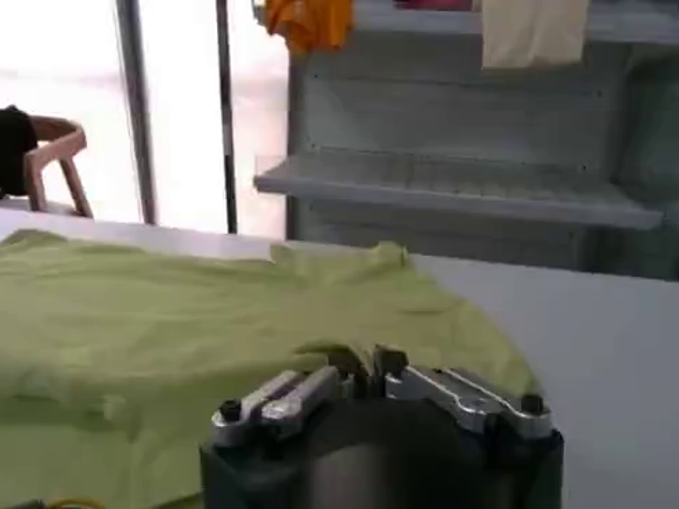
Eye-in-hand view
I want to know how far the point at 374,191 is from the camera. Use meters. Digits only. 1.032
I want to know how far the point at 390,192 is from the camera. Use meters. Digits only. 1.025
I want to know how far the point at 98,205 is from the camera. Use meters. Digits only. 1.976
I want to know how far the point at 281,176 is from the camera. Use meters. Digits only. 1.102
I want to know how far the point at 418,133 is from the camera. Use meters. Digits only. 1.336
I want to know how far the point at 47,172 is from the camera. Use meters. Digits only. 1.919
